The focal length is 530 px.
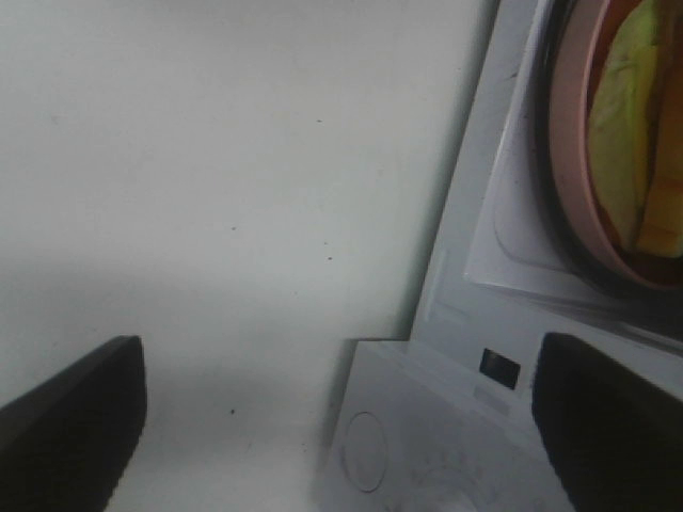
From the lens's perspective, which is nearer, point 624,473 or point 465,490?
point 624,473

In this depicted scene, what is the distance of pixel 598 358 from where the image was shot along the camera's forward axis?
0.104m

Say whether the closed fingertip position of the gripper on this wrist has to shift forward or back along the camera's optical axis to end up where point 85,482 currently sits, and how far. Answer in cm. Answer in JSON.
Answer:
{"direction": "back", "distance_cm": 2.7}

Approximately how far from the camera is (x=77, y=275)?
8.95 inches

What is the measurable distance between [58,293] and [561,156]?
0.233 meters

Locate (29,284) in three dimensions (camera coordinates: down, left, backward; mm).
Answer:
(20, 127, -219)

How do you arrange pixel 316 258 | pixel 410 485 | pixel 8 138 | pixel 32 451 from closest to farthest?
pixel 32 451, pixel 8 138, pixel 410 485, pixel 316 258

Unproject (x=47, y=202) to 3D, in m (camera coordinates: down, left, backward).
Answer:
(-0.013, 0.119, -0.218)

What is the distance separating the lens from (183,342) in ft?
0.834

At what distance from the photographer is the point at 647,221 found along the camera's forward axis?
274 millimetres

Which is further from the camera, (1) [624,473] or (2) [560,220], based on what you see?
(2) [560,220]

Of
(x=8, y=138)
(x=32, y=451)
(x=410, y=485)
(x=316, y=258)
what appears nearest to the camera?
(x=32, y=451)

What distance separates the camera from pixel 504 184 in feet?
0.909

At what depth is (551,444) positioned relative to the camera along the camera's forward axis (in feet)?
0.375

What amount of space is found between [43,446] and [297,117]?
0.677 feet

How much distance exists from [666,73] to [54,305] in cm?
30.5

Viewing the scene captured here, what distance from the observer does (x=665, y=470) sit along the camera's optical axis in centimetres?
7.9

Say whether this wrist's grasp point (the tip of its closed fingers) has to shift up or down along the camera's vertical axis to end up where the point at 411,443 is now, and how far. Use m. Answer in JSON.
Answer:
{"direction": "down", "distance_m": 0.064}

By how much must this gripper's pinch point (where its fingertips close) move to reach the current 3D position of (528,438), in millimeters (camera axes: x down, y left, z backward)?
(43, -68, -74)

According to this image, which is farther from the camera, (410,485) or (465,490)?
(410,485)

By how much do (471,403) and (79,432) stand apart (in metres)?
0.168

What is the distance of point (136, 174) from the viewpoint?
0.232 metres

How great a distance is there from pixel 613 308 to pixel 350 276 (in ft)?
0.550

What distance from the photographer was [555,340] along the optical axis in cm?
11.3

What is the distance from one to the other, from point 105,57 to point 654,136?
263 millimetres

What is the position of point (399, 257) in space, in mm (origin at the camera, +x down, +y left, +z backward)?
(13, -34, -308)

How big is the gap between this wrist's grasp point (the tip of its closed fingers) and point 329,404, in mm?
192
